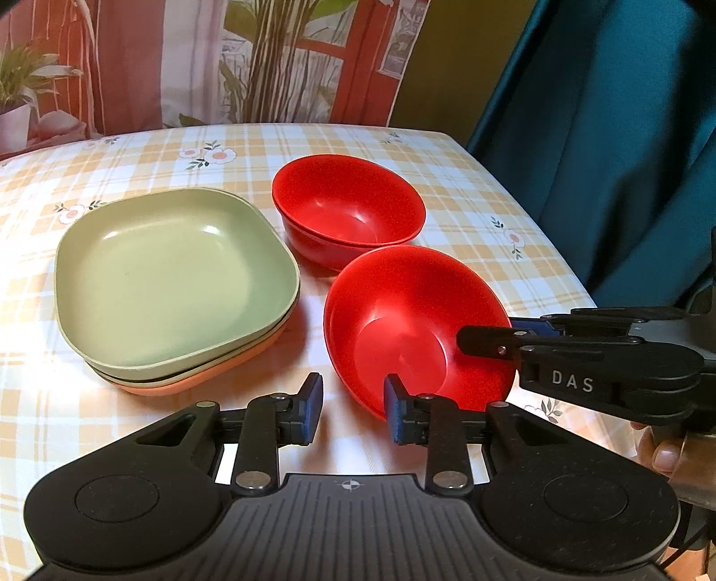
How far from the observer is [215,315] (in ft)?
0.595

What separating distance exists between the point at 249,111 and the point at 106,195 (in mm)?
304

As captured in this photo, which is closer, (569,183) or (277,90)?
(569,183)

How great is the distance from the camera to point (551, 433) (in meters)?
0.071

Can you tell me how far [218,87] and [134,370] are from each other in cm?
46.3

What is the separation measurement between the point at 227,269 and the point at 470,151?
61.9cm

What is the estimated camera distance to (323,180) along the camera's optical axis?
0.273 meters

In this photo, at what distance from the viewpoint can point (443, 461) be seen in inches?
2.58

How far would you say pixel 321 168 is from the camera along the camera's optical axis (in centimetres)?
26.6

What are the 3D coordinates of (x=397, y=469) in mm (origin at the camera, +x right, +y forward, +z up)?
(27, 170, -96)

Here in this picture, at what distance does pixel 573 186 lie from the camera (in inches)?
13.28

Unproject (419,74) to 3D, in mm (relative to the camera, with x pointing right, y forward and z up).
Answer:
(120, 474, 388)

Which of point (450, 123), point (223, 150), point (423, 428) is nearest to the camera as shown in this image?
point (423, 428)

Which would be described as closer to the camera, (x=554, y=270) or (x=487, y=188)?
(x=554, y=270)

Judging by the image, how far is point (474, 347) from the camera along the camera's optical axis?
195mm

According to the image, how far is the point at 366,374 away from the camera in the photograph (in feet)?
0.654

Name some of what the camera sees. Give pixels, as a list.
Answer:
- teal curtain (627,134)

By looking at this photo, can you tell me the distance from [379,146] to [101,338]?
1.258 ft
